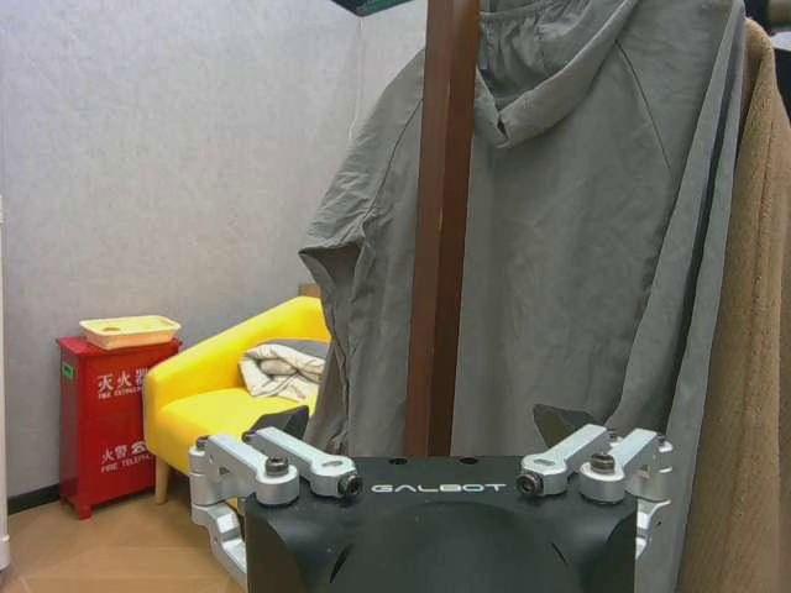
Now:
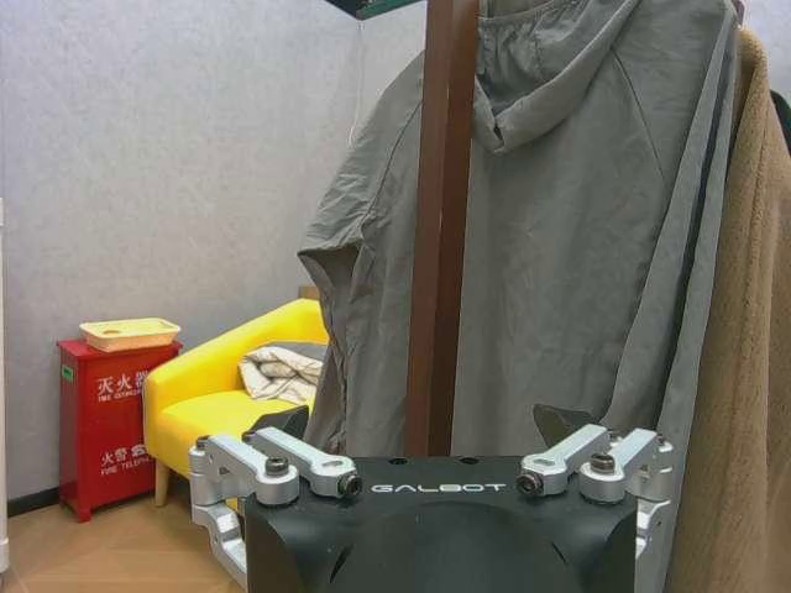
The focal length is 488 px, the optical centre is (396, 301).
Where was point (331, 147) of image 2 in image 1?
[332, 144]
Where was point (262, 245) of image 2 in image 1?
[262, 242]
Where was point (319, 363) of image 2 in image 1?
[320, 361]
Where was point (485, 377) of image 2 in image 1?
[487, 375]
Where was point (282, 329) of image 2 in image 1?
[282, 326]
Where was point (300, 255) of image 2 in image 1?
[301, 253]
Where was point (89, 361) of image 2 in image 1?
[89, 358]
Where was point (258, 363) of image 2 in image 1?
[259, 361]
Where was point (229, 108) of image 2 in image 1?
[229, 104]
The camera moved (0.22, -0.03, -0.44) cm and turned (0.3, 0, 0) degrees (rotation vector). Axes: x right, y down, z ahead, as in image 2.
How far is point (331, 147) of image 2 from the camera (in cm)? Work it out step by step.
Match in image 1: (332, 144)
Lens distortion: small
Corrected for the turn = (332, 144) rotated by (-0.3, 0, 0) degrees = (332, 147)
Parallax in x = 332 − 331 = 1 px, too small to triangulate
Depth ≈ 254.6 cm
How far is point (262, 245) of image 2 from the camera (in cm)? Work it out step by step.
Match in image 1: (262, 242)
Lens distortion: small
Corrected for the turn = (262, 242) rotated by (-0.3, 0, 0) degrees = (262, 245)
Parallax in x = 262 − 262 = 0 px, too small to triangulate
Depth ≈ 229.6 cm
